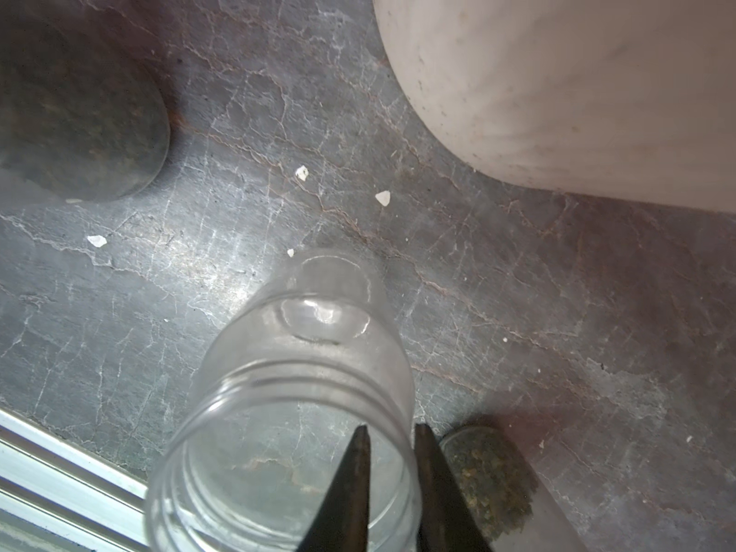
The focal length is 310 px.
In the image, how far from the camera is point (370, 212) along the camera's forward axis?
0.610ft

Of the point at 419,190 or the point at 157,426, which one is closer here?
the point at 419,190

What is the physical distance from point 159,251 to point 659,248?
326 millimetres

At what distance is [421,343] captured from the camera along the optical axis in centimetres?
20.9

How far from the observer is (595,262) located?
205 mm

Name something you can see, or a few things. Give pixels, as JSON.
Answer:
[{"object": "clear jar", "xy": [296, 383]}]

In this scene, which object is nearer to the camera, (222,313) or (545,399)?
(222,313)

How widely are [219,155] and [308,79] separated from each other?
62 mm

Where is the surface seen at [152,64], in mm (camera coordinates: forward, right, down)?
(160, -107, -99)

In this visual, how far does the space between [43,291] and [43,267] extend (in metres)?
0.01

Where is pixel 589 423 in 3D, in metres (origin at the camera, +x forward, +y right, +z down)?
(0.238, 0.177, 0.110)

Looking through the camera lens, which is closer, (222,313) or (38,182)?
(38,182)

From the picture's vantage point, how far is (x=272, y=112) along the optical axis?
170mm

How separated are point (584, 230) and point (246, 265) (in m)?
0.22

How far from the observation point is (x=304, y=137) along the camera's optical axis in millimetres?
174

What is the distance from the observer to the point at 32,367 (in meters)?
0.19

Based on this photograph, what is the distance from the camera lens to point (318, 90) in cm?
16.9

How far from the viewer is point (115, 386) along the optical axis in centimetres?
20.0
